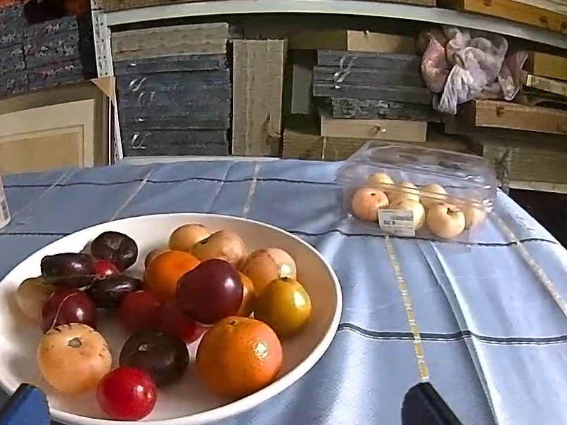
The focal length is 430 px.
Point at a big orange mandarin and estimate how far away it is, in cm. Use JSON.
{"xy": [240, 355], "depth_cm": 22.9}
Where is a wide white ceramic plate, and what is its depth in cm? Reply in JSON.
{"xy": [305, 347], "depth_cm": 25.6}
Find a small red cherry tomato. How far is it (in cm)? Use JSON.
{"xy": [127, 392], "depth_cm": 21.9}
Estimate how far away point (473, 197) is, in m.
0.39
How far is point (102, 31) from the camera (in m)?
1.28
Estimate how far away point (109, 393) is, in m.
0.22
